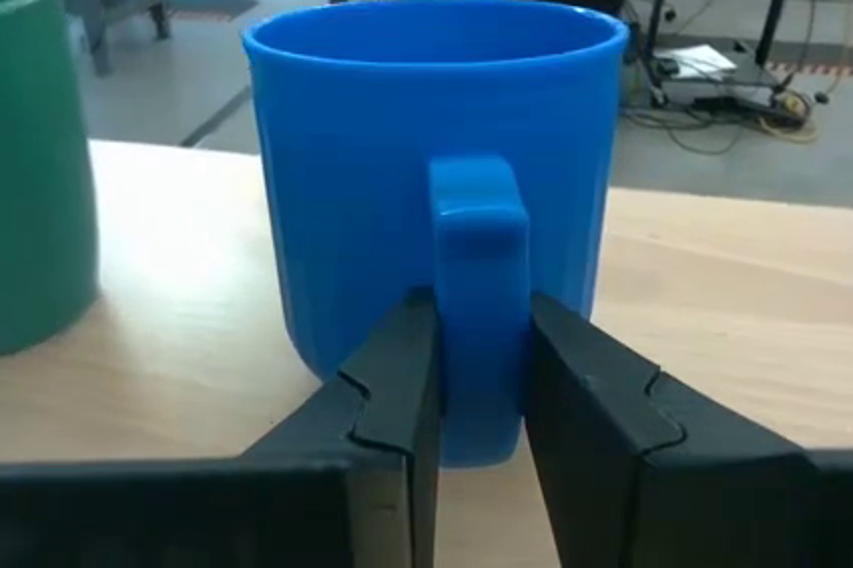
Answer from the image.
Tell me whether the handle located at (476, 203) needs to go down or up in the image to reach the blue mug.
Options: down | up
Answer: up
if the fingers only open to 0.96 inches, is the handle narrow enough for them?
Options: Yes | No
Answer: Yes
